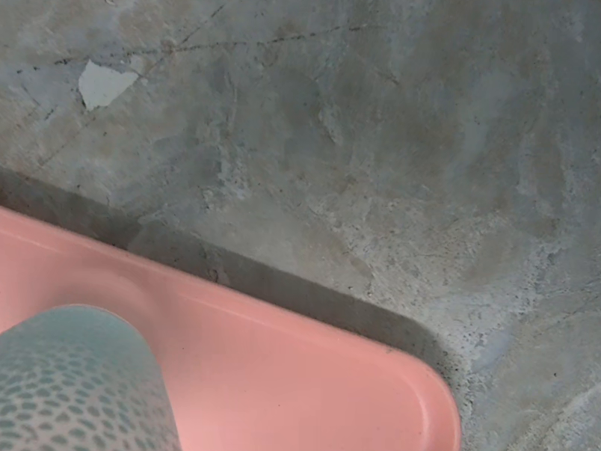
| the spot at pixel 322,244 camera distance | 0.202 meters |
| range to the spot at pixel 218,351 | 0.189 meters |
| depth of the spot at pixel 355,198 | 0.205 meters |
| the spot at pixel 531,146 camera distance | 0.227 meters |
